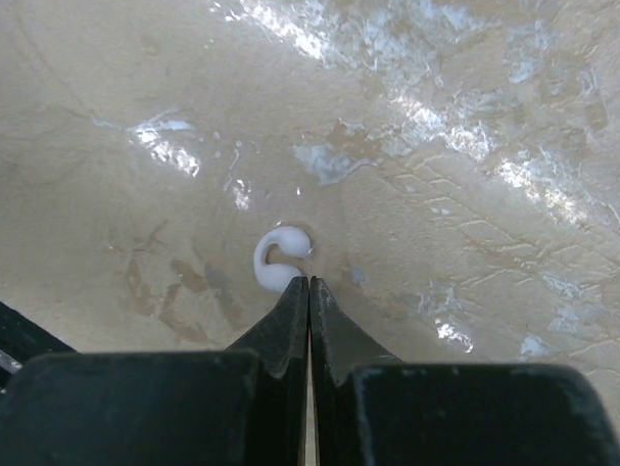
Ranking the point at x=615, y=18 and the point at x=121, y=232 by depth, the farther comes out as the point at x=121, y=232.
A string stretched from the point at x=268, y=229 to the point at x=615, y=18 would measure 15 cm.
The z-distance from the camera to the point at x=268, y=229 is 17 cm.
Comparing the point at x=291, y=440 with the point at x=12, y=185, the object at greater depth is the point at x=12, y=185.
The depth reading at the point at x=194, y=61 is 16 cm.
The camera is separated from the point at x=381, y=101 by 15 cm.
